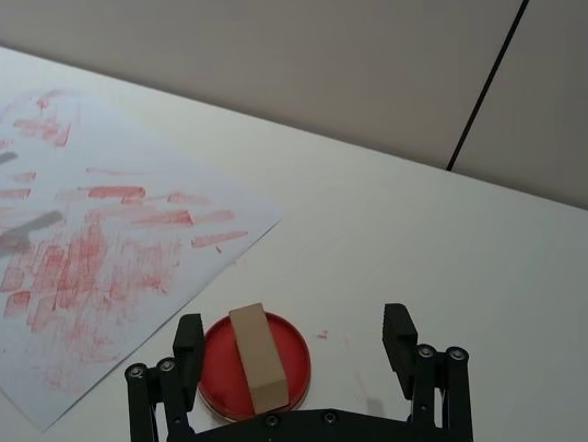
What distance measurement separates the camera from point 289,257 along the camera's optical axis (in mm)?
327

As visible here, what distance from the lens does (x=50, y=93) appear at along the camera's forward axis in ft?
1.38

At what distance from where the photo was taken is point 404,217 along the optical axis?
373 millimetres

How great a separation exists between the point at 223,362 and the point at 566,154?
0.34m

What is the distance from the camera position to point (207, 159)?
0.39 meters

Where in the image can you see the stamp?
(258, 357)

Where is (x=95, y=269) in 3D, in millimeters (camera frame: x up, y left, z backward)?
(-33, 134, -286)

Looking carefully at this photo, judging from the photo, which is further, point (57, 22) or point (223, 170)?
point (57, 22)

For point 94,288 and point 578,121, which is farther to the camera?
point 578,121

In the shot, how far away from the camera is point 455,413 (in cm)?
13.5

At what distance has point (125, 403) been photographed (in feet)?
0.75

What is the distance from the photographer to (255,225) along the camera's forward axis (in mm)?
344

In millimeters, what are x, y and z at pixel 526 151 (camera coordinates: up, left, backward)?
(62, -207, -386)

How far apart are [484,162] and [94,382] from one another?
367mm

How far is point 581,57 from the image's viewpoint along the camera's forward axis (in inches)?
12.59

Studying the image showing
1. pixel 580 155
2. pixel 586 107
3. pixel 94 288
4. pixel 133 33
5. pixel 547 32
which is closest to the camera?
pixel 94 288

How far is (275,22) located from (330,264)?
0.22 metres

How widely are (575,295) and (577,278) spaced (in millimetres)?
21
